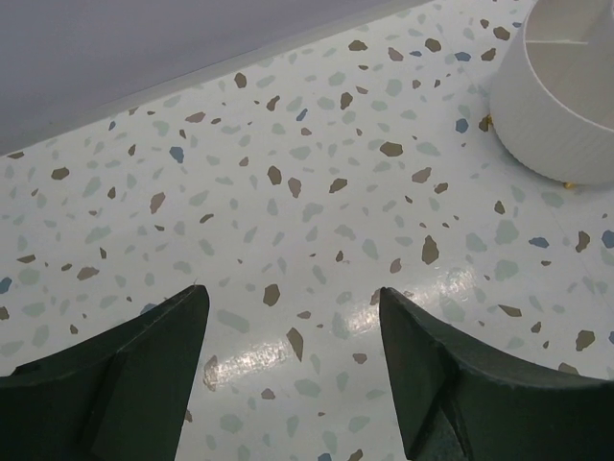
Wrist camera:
point (68, 184) depth - 15 in
point (568, 135) depth - 10 in
point (80, 299) depth - 13 in
point (75, 330) depth - 13 in
point (226, 153) depth - 14 in
